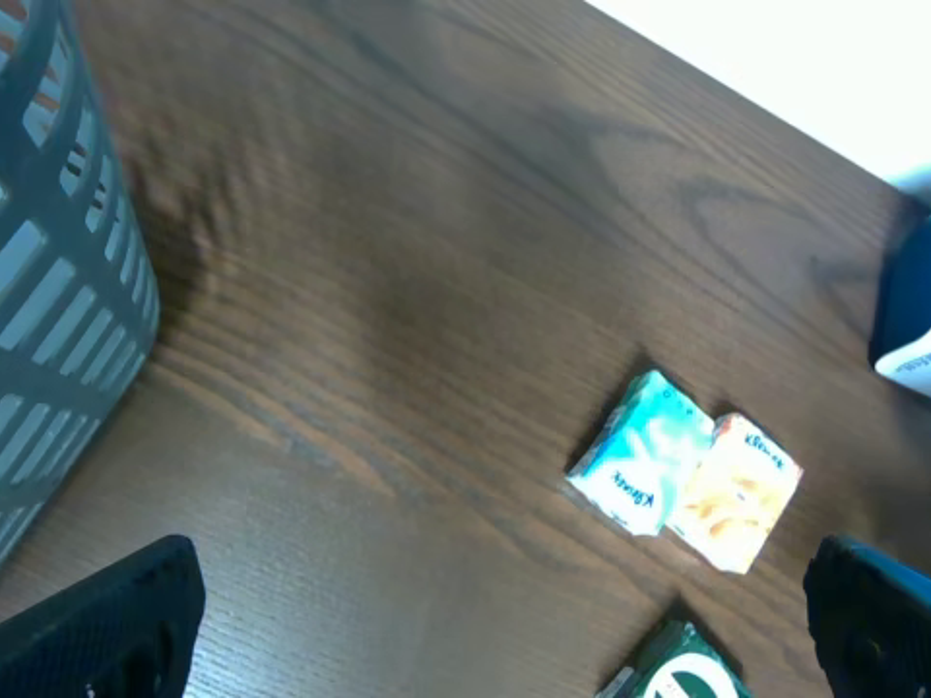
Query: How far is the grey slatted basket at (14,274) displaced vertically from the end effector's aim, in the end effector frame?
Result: Estimate: 1.2 centimeters up.
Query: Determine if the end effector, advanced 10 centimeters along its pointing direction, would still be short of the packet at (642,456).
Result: Yes.
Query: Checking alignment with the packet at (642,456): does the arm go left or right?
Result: Going by the photo, right.
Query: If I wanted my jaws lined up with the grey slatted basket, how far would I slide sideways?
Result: Roughly 14.2 centimeters to the left.
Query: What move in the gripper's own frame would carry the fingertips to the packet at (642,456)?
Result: Go 7.6 centimeters to the right, 12.3 centimeters down and 20.2 centimeters forward.
